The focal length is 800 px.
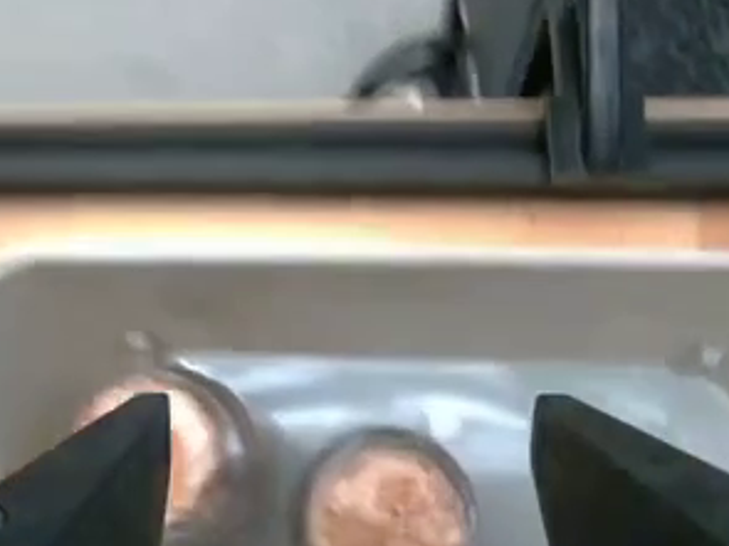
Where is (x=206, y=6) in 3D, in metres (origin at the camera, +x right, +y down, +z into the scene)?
(-0.249, -0.416, 1.223)

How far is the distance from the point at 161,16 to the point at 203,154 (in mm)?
1094

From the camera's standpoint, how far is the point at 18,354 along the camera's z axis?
16.3cm

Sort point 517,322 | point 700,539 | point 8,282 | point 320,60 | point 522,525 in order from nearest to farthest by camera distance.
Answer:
point 700,539
point 8,282
point 517,322
point 522,525
point 320,60

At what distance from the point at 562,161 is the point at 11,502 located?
17.7 centimetres

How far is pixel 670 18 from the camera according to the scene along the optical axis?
55.9cm

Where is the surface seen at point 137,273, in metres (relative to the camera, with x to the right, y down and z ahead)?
(-0.047, 0.000, 0.158)

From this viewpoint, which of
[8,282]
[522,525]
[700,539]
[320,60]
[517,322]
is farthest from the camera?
[320,60]

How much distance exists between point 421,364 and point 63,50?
117.0 centimetres

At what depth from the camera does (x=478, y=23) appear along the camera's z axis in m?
0.588

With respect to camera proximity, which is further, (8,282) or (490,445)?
(490,445)

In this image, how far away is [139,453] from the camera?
0.082 meters

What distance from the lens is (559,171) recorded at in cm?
21.6

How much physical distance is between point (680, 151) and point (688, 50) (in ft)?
1.225

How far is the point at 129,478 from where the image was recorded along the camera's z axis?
0.261ft

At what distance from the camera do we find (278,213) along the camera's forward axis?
230 mm

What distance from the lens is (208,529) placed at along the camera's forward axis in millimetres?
164

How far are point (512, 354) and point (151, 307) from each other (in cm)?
9.3

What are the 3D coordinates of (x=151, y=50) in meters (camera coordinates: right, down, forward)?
(-0.331, -0.344, 1.205)

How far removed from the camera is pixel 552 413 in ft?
0.328

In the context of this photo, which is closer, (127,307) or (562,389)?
(127,307)

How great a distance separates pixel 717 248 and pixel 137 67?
1108 mm

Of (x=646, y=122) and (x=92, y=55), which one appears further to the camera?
(x=92, y=55)
